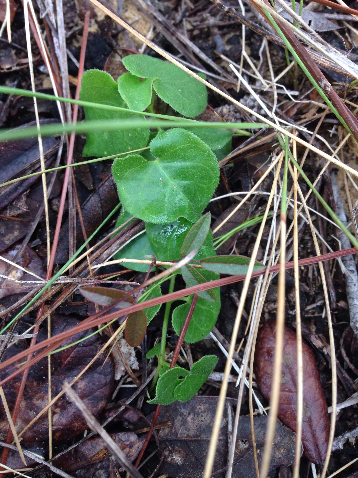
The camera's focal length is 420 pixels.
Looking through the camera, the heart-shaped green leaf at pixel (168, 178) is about 15.3 centimeters away.
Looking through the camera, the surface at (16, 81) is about 18.7 centimeters away.
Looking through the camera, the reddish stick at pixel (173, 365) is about 14.9 centimeters away.
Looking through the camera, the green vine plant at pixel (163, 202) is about 15.0 centimeters away.
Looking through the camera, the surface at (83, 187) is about 17.7 centimeters away.
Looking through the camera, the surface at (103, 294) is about 12.6 centimeters away.
